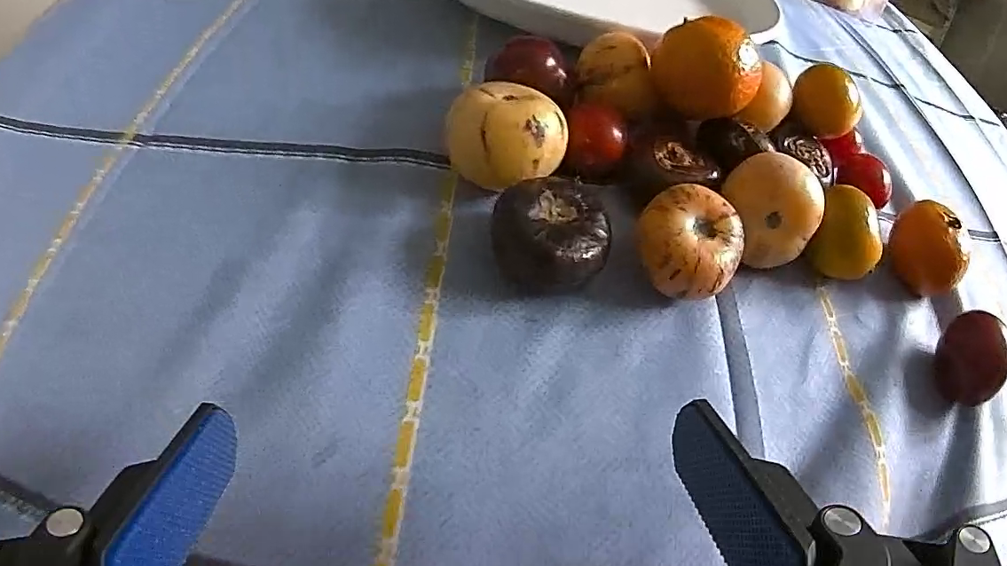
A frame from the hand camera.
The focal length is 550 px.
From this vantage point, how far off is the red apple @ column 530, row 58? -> 215 mm
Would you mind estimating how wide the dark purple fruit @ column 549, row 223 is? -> 41 mm
